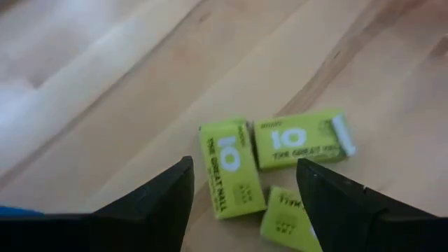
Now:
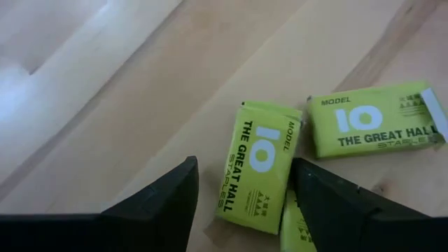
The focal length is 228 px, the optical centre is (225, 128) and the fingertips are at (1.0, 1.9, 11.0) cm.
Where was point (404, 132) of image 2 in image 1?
[321, 148]
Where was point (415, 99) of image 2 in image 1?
[330, 123]
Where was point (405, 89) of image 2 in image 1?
[324, 116]
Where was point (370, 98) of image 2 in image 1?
[298, 122]
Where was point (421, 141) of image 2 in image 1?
[332, 155]
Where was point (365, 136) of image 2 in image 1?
[293, 151]
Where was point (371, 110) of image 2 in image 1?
[298, 131]
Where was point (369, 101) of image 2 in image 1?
[298, 124]
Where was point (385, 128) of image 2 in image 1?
[307, 145]
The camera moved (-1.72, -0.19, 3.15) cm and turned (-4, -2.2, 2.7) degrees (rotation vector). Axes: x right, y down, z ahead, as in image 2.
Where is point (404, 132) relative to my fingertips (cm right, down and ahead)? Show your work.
Match in image 1: (321, 148)
Lens distortion: small
Corrected for the turn = (321, 148) rotated by (4, 2.2, -2.7) degrees = (332, 127)
Parallax in x = 332 − 404 = -72 px
Pixels from centre = 332 − 225 = 107 px
Depth = (focal length × move right − pixels from centre × move ahead) / parallax = (228 × (-1.72) − 107 × 3.15) / (-72) = (-392.16 − 337.05) / (-72) = -729.21 / (-72) = 10.1 cm
Right of the camera ≈ 8.1 cm
Down from the camera ≈ 0.2 cm
Offset = (right, down, depth) − fingertips = (8.1, 0.2, 10.1) − (1.0, 1.9, 11.0) = (7.1, -1.7, -0.9) cm
Between the fingers? no
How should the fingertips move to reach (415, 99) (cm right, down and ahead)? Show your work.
Match in image 1: (330, 123)
Lens distortion: small
Corrected for the turn = (330, 123) rotated by (4, 2.2, -2.7) degrees = (341, 102)
Parallax in x = 341 − 415 = -74 px
Pixels from centre = 341 − 225 = 116 px
Depth = (focal length × move right − pixels from centre × move ahead) / parallax = (228 × (-1.72) − 116 × 3.15) / (-74) = (-392.16 − 365.4) / (-74) = -757.56 / (-74) = 10.2 cm
Right of the camera = (x − centre x) × depth / focal length = (415 − 225) × 10.2 / 228 = 8.5 cm
Down from the camera = (y − centre y) × depth / focal length = (99 − 128) × 10.2 / 228 = -1.3 cm
Offset = (right, down, depth) − fingertips = (8.5, -1.3, 10.2) − (1.0, 1.9, 11.0) = (7.5, -3.2, -0.8) cm
Between the fingers? no
